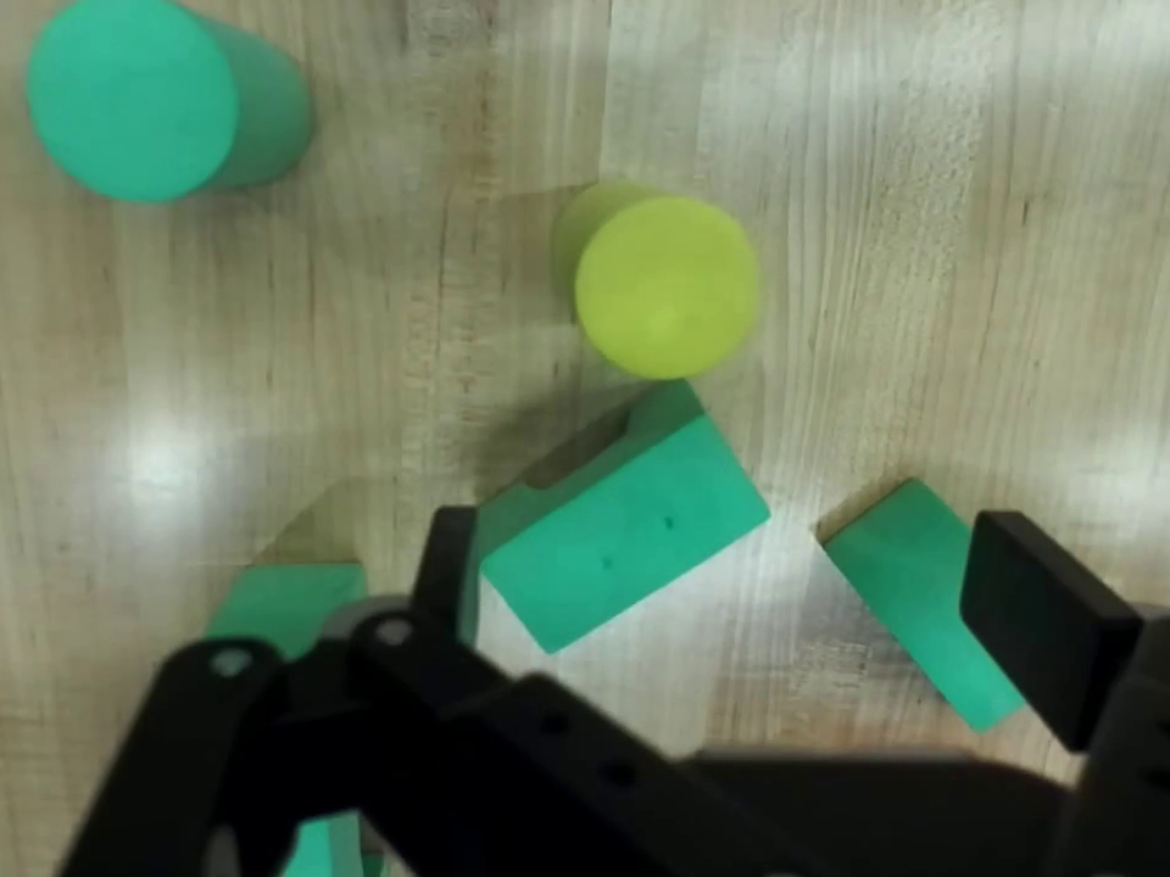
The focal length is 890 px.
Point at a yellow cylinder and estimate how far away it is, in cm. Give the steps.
Location: (668, 286)
Opposite edges: (630, 370), (675, 196)
Apparent span = √((675 - 630)² + (370 - 196)²) = 180 px
True span ≈ 3.6 cm
Distance from the camera = focal length · true span / apparent span = 890 · 3.6 / 180 = 17.8 cm
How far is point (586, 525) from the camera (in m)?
0.242
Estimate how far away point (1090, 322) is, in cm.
26.8
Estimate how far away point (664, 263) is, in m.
0.180
